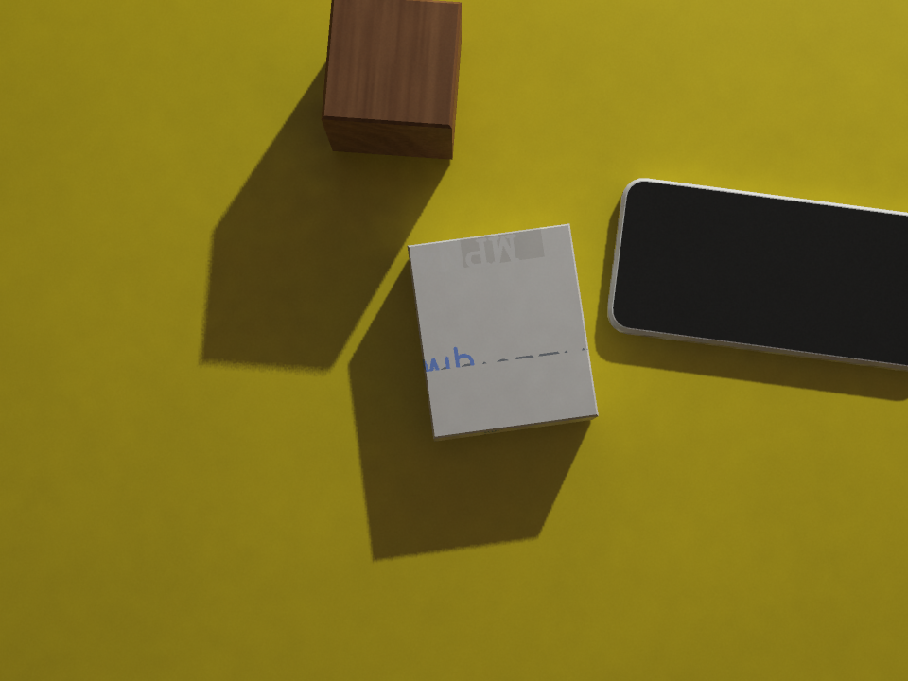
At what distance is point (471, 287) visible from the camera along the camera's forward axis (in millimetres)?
588

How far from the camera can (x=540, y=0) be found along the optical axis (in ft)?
2.073

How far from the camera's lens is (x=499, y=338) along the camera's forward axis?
0.585 metres

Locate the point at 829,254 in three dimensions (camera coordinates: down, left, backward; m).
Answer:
(-0.038, -0.167, -0.609)

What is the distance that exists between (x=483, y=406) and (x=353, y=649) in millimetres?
122

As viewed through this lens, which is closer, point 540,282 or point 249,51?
point 540,282

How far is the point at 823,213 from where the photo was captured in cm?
61.1

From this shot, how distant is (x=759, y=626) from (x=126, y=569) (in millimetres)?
279

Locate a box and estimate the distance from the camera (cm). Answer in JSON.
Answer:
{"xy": [502, 332], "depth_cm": 58.6}

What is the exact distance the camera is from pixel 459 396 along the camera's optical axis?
1.911 feet

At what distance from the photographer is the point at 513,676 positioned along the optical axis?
0.596 metres

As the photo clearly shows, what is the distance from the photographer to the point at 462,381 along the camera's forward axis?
1.913 feet

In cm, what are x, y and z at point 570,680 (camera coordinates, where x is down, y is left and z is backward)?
(14.8, -5.1, -59.6)

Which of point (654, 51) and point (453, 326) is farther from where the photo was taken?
point (654, 51)

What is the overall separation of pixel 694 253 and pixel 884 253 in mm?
85

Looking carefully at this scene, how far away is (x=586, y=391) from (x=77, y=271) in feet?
0.774

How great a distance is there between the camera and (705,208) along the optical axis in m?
0.612
